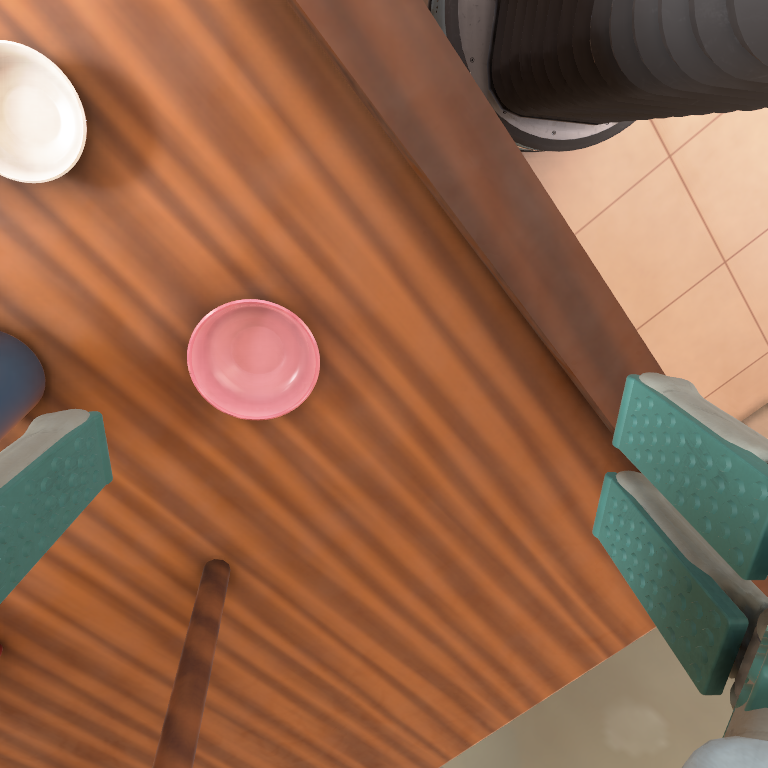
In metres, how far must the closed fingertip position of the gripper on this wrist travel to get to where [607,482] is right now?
0.061

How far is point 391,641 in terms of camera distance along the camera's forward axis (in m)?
0.597

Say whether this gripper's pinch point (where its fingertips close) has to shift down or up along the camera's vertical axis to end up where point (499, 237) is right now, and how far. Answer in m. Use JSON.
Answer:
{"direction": "up", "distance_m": 0.123}

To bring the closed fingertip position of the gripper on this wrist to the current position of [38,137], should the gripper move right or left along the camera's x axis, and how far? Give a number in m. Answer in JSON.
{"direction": "left", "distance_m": 0.226}

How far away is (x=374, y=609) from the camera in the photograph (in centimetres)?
57.5

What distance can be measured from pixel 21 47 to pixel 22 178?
0.076 meters

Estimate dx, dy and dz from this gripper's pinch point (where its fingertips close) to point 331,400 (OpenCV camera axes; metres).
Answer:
(-0.041, -0.002, 0.340)

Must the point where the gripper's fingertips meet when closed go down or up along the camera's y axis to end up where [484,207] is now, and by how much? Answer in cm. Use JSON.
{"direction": "up", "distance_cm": 14.2}

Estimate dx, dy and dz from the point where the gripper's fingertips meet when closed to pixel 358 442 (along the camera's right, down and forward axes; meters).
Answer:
(-0.018, 0.038, 0.360)

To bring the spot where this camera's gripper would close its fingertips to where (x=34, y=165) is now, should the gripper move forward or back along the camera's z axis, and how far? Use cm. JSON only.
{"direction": "forward", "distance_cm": 23.0}

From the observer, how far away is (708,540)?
9.4 centimetres

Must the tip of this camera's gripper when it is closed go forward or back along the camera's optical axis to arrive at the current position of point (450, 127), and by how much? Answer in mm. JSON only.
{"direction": "forward", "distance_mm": 227}

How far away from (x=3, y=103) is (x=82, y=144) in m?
0.060

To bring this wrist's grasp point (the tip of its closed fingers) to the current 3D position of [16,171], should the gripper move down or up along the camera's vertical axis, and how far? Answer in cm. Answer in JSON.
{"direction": "up", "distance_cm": 15.6}

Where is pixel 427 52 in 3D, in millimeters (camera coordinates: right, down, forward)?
(27, -209, 337)

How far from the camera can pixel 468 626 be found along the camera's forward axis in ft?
1.978

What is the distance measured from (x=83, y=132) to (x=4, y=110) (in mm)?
59

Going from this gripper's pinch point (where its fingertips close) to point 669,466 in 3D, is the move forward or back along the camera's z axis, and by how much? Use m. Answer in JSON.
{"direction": "back", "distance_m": 0.023}

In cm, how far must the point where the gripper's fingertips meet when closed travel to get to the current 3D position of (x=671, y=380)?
7.1

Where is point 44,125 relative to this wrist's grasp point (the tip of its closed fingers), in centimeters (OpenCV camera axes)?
(-22.1, -18.8, 22.6)
